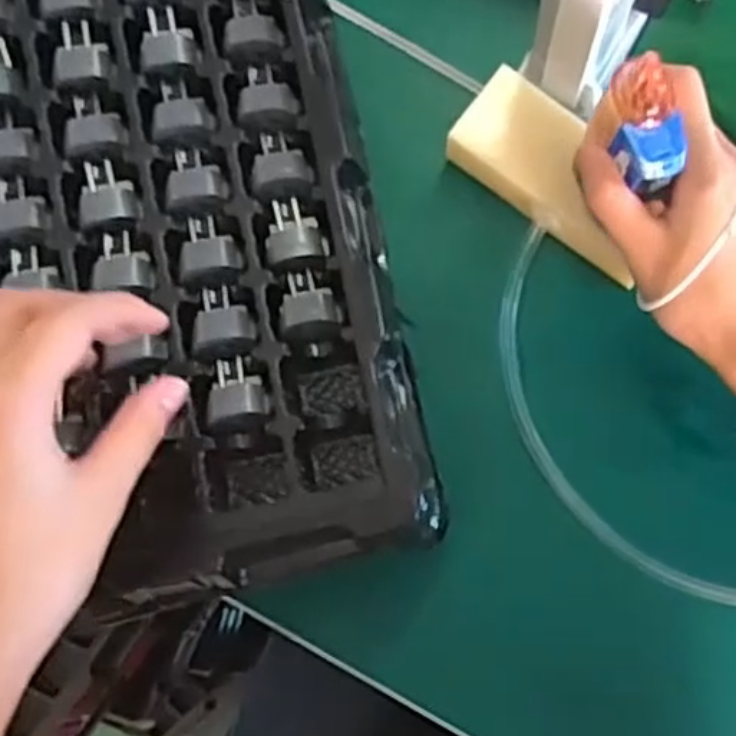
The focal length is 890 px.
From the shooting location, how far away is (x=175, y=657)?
813mm

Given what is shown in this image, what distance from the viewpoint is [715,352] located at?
1.270ft

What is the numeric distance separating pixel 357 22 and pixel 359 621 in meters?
0.32

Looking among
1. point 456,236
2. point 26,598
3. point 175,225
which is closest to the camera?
point 26,598

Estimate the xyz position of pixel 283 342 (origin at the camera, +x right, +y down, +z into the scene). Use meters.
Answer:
(-0.033, -0.009, 0.390)

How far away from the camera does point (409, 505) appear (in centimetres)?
35.9

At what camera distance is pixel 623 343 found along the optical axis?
45.5 centimetres

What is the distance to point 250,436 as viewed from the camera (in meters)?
0.38

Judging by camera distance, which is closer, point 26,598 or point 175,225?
point 26,598

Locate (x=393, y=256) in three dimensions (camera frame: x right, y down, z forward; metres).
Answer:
(0.017, -0.058, 0.485)

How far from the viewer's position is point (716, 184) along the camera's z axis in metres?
0.38

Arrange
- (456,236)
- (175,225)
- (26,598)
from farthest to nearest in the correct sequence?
1. (456,236)
2. (175,225)
3. (26,598)

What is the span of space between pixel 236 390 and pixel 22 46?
0.581ft

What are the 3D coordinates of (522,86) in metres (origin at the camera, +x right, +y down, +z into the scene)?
(0.081, -0.141, 0.462)

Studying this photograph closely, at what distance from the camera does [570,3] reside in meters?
0.41

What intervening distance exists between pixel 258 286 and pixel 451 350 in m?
0.12

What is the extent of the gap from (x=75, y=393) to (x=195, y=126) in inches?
5.01

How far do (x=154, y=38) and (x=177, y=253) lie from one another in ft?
0.33

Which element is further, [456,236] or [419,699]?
[456,236]

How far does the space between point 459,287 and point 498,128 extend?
0.08 metres

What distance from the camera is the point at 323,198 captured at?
402 mm

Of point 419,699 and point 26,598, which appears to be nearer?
point 26,598

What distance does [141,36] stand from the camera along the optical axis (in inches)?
16.90
